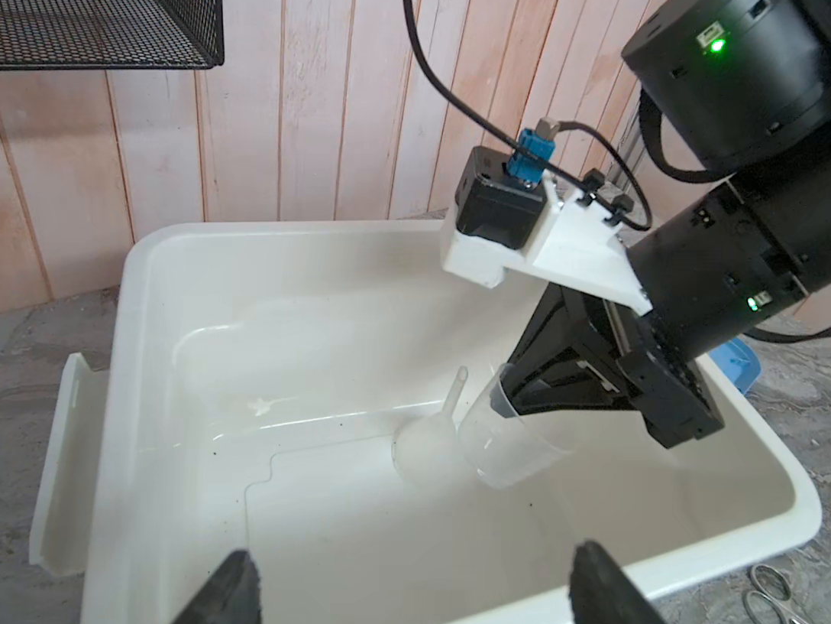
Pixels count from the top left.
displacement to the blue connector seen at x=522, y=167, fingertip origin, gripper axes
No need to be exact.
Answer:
2 inches right, 1 inch up, 6 inches forward
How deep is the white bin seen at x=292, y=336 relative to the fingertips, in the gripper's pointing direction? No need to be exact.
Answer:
10 inches
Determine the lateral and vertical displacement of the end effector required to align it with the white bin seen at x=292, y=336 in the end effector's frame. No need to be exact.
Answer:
3 inches left; 4 inches down
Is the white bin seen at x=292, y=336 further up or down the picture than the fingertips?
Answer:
up
